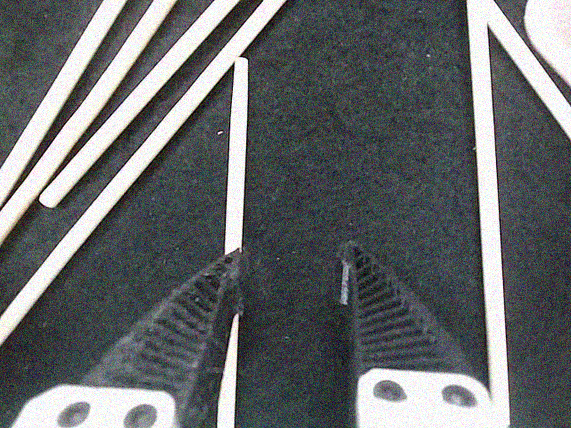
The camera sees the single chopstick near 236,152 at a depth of 14.1 centimeters.
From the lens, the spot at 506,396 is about 13.6 centimeters away.
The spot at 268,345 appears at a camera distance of 13.8 centimeters.
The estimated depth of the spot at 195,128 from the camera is 14.2 centimeters.
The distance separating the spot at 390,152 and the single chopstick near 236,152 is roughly 5.4 centimeters.
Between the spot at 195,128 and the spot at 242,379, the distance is 8.7 centimeters.
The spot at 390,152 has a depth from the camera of 14.2 centimeters.
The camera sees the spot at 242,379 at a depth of 13.7 centimeters.
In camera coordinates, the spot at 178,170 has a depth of 14.1 centimeters.
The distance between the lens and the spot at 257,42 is 14.4 centimeters.
